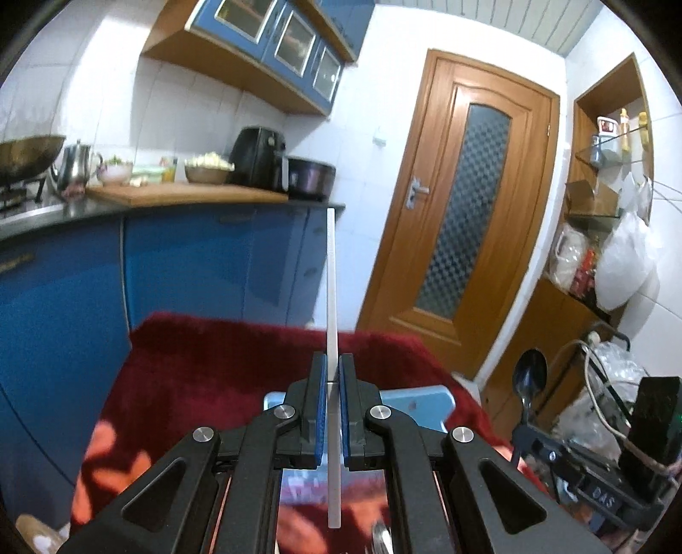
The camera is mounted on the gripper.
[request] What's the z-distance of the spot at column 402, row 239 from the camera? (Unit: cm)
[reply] 142.8 centimeters
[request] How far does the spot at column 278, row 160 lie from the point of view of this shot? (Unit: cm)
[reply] 100.9 centimeters
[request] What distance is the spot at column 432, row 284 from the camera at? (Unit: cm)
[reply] 144.8 centimeters
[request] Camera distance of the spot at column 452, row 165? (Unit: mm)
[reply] 1213 millimeters
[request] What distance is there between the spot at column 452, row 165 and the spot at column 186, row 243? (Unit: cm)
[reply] 132.4 centimeters
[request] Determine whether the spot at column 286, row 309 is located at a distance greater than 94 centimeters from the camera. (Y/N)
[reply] Y
